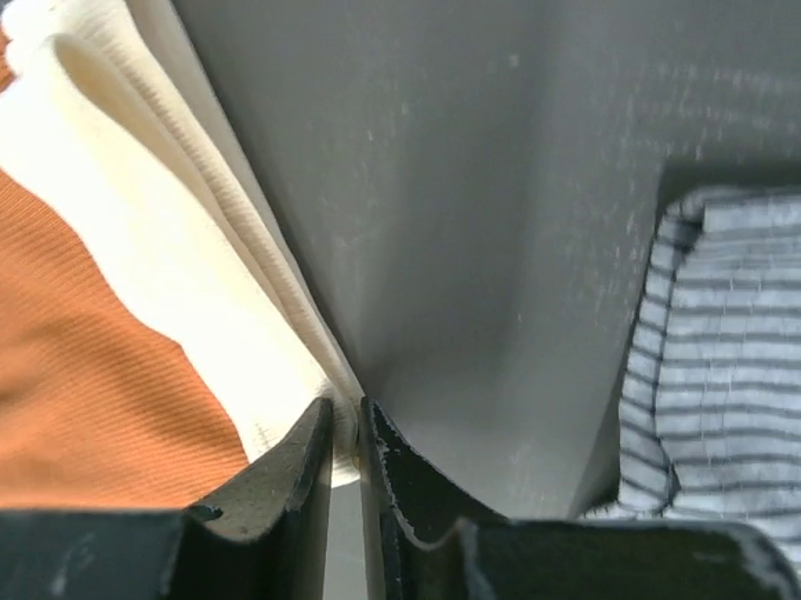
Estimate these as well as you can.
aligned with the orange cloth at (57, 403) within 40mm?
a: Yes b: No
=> b
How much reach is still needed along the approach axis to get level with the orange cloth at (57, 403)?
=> 13mm
